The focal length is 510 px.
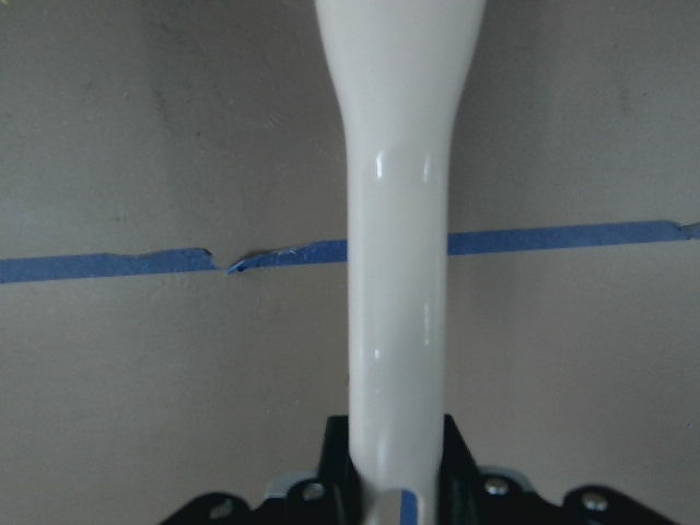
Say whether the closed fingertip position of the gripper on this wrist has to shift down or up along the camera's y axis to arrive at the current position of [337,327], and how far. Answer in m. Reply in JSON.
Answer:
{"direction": "up", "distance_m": 0.031}

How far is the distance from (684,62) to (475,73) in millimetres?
76

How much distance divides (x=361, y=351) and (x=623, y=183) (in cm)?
13.5

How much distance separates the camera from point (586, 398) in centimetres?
25.0

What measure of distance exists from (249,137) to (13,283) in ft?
0.36

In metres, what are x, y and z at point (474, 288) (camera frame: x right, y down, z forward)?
(0.052, 0.010, 0.214)

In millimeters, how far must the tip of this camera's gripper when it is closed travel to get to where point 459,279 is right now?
79

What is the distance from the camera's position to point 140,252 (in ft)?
0.64

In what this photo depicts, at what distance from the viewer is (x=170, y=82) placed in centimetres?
16.7

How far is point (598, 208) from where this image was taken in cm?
20.2

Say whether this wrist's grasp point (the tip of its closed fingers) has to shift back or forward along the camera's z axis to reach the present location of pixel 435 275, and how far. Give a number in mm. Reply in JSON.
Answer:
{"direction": "back", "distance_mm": 30}

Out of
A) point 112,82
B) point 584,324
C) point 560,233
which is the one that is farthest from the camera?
point 584,324

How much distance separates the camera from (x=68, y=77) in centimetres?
16.4

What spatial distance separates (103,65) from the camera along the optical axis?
0.535 ft

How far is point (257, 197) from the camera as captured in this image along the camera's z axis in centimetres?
18.8

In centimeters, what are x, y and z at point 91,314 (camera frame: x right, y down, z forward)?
(-10.5, 2.0, 20.4)

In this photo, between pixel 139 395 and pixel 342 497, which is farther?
pixel 139 395

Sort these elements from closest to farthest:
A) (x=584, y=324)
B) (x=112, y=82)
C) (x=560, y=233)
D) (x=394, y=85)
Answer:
(x=394, y=85) → (x=112, y=82) → (x=560, y=233) → (x=584, y=324)

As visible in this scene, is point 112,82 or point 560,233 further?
point 560,233

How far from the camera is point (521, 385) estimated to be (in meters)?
0.24

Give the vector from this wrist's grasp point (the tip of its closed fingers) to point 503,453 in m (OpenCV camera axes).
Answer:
(0.066, 0.040, 0.102)

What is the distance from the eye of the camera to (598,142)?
189mm

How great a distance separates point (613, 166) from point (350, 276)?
4.90 inches

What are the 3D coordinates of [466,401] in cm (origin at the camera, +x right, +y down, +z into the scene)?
(5.5, 6.6, 24.3)

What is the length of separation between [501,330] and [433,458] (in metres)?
0.10

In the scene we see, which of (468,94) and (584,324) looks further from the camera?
(584,324)

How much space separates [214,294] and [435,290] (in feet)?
0.35
